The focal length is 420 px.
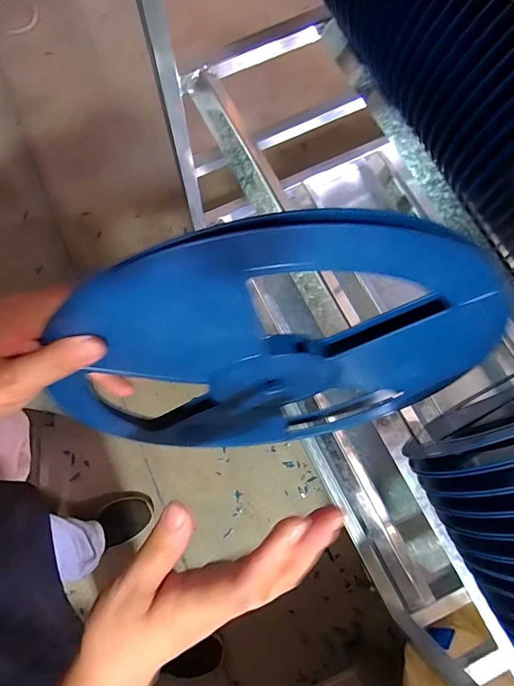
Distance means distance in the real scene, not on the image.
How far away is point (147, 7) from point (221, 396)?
514 mm

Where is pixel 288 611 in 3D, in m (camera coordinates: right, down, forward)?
(0.072, 0.626, 0.973)

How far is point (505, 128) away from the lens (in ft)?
2.030

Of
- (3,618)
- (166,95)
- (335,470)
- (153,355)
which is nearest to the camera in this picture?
(153,355)

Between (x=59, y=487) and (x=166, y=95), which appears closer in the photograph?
(x=166, y=95)

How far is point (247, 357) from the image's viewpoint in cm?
28.2

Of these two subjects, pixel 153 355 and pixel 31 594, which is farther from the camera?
pixel 31 594

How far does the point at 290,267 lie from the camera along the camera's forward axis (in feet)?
0.674

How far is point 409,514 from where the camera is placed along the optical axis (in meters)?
0.894

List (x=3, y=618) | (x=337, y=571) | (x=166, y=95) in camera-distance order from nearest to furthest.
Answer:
(x=3, y=618) < (x=166, y=95) < (x=337, y=571)

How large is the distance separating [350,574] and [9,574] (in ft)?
2.430

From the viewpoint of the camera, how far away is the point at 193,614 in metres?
0.211

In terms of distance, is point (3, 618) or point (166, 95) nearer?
point (3, 618)

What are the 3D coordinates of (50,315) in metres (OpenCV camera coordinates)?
(-0.113, -0.015, 0.227)

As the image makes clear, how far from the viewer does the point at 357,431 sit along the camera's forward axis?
3.018 feet

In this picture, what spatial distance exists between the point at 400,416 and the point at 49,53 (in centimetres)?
159.6

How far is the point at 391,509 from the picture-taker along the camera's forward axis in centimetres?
90.0

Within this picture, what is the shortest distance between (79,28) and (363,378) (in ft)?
5.374

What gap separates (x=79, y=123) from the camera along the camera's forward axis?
1.384 meters

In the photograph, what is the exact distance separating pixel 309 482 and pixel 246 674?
444mm

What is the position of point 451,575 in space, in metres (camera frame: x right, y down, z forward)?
(0.395, 0.476, 0.867)

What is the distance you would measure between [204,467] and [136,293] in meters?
0.938

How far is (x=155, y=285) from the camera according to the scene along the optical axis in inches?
8.53
